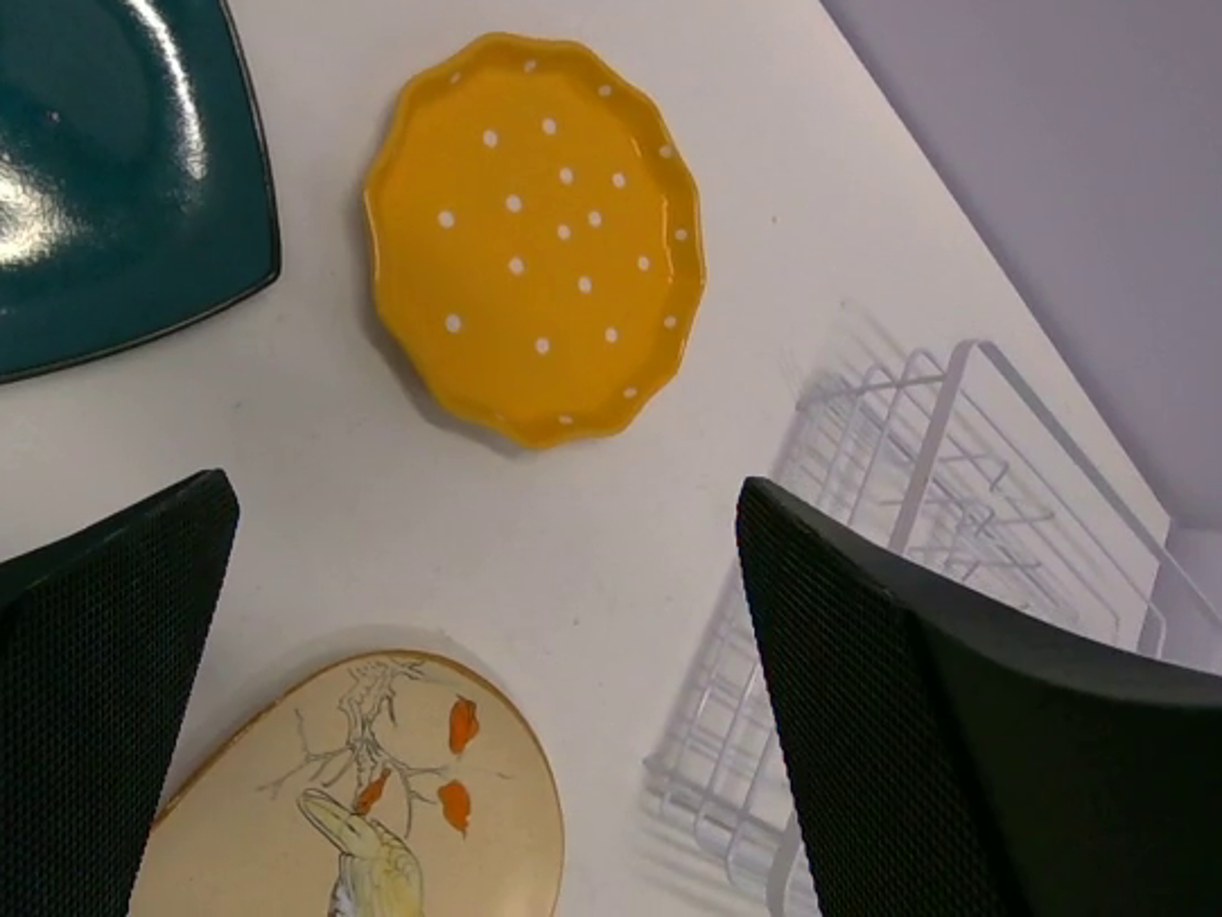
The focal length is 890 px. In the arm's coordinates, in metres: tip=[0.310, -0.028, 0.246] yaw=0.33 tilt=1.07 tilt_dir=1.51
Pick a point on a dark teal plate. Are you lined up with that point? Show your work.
Dark teal plate: at (35, 188)
Where the gripper would land if lowered vertically: (165, 455)
Offset right in the image ≈ -0.051 m
Offset up in the image ≈ 0.095 m
Image right, in the arm's axes = (cos(yaw), sin(yaw)) = (cos(0.33), sin(0.33)) = (0.946, 0.324)
Image up, in the arm's axes = (-sin(yaw), cos(yaw)) = (-0.324, 0.946)
Move = offset right * image right + offset up * image up = -0.051 * (0.946, 0.324) + 0.095 * (-0.324, 0.946) = (-0.079, 0.073) m
New position = tip + move = (0.310, -0.028) + (-0.079, 0.073) = (0.231, 0.045) m
Distance to move = sqrt((-0.079)^2 + 0.073^2) = 0.108 m
Lined up (within 0.02 m)? 0.108 >= 0.02, so no
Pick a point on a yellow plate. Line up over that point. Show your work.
Yellow plate: at (531, 188)
Where the gripper would land if lowered vertically: (165, 455)
Offset right in the image ≈ 0.163 m
Offset up in the image ≈ 0.129 m
Image right, in the arm's axes = (cos(yaw), sin(yaw)) = (cos(0.33), sin(0.33)) = (0.946, 0.324)
Image up, in the arm's axes = (-sin(yaw), cos(yaw)) = (-0.324, 0.946)
Move = offset right * image right + offset up * image up = 0.163 * (0.946, 0.324) + 0.129 * (-0.324, 0.946) = (0.112, 0.175) m
New position = tip + move = (0.310, -0.028) + (0.112, 0.175) = (0.422, 0.147) m
Distance to move = sqrt(0.112^2 + 0.175^2) = 0.208 m
Already lined up (within 0.02 m)? 0.208 >= 0.02, so no
